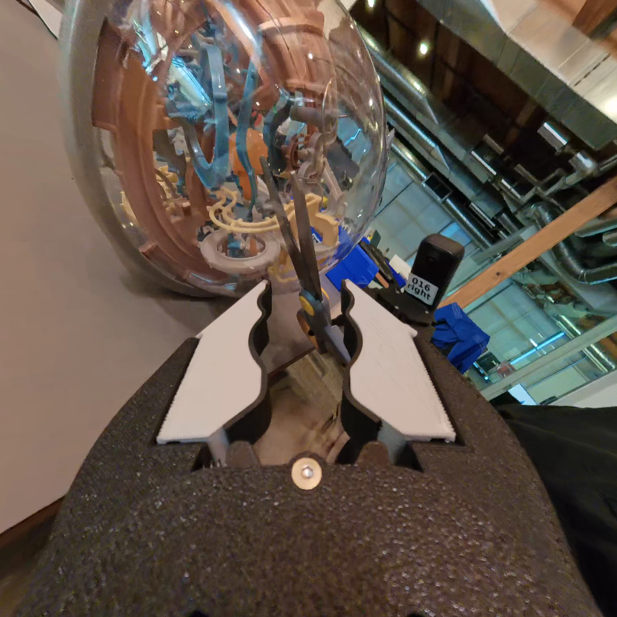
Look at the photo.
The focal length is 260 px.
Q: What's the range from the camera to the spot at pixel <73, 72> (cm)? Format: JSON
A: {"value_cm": 9.4}
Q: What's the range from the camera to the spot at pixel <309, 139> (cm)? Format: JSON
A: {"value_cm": 13.4}
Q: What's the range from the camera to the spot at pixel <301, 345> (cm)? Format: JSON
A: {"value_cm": 30.1}
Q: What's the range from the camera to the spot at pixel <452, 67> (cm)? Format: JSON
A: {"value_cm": 344.8}
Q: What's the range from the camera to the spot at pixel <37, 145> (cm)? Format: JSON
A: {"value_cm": 19.0}
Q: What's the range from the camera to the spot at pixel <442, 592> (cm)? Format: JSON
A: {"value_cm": 3.8}
